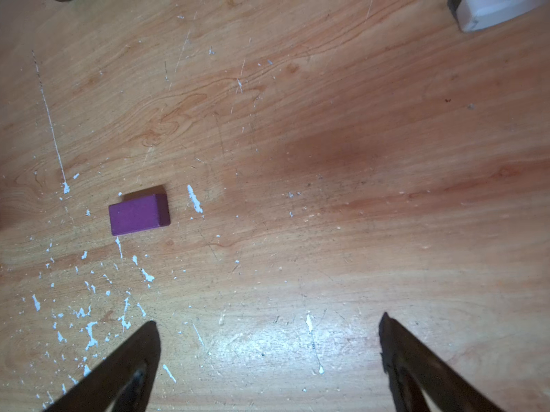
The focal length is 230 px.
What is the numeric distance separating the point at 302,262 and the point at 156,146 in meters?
0.175

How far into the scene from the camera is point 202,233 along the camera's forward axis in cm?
21.2

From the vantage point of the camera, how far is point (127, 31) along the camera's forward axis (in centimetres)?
23.6

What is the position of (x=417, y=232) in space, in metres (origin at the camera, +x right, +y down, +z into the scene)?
(0.098, 0.017, 0.162)

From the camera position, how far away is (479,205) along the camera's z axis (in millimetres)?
152

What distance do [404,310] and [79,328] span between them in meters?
0.330

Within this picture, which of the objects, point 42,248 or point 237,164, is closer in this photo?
point 237,164

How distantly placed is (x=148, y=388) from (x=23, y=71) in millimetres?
408

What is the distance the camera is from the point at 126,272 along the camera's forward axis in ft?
0.782

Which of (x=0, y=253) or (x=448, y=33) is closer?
(x=448, y=33)

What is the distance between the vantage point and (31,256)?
0.282 metres

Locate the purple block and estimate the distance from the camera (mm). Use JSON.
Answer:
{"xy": [138, 214], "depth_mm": 215}

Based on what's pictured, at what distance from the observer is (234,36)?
0.201 metres

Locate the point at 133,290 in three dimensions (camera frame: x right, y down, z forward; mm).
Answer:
(-146, 81, 236)

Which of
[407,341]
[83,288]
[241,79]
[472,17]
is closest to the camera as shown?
[407,341]

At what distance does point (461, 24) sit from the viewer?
0.152 metres

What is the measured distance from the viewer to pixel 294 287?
7.38 inches

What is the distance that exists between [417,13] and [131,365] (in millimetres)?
243
